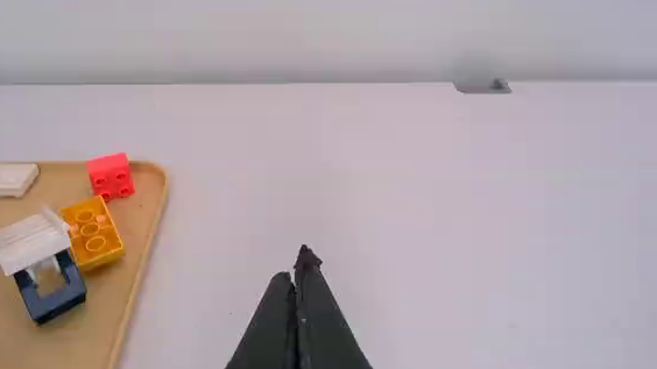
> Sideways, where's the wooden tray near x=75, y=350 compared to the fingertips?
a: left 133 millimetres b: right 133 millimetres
a: left 133 millimetres
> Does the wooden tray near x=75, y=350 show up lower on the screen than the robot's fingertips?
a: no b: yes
b: yes
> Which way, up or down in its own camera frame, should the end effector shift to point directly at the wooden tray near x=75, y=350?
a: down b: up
a: down
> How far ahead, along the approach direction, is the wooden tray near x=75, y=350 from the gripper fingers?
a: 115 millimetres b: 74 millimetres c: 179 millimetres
a: 115 millimetres
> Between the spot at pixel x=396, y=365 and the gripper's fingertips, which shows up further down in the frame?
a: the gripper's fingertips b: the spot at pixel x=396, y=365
b: the spot at pixel x=396, y=365
